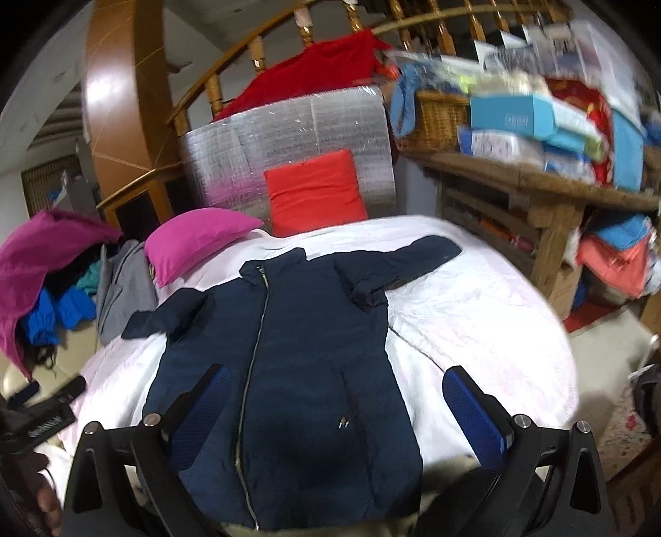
> Range to the bedspread at pixel <475, 314>? Report lengths in centimetres. Leave out the unit.
42.3
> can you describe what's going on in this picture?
a piece of dark clothing with a long front zip is laid out flat on a white-covered surface, with bright cushions and a shiny silver panel behind it. a wooden table piled with boxes and bags stands on the right, and a heap of fabric sits on the left. black gripper parts show along the bottom, and there's a wooden railing up top.
> The cluttered wooden table at pixel <537, 186>: less than 93 centimeters from camera? Return a boolean.
true
> Quick check: how far is the bedspread at pixel <475, 314> from the jacket at pixel <281, 372>? Report lengths in centimetres. Leave out the unit.
36.2
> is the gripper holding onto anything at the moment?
no, the grippers at the bottom look open and don't seem to be holding anything.
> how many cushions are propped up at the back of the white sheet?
there are two, a pink one and a red one.
